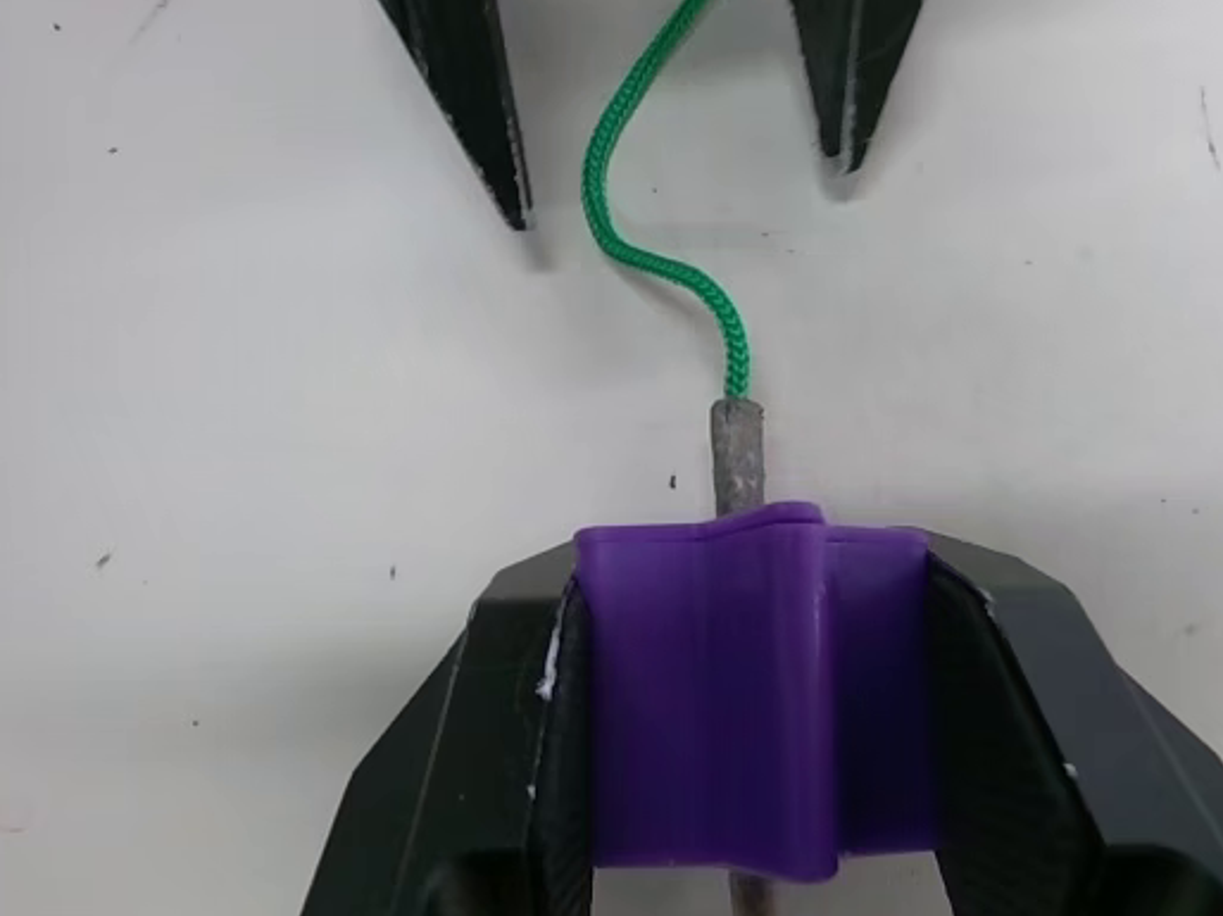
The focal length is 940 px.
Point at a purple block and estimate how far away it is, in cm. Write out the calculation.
Pixel: (760, 688)
Edge pixels: (750, 513), (757, 872)
Span in the image = sqrt((757 - 750)^2 + (872 - 513)^2) = 359 px
True span ≈ 2.9 cm
Distance from the camera = focal length * true span / span in the image = 940 * 2.9 / 359 = 7.6 cm
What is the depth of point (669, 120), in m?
0.114
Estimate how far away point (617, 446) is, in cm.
10.6
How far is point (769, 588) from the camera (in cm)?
7.6
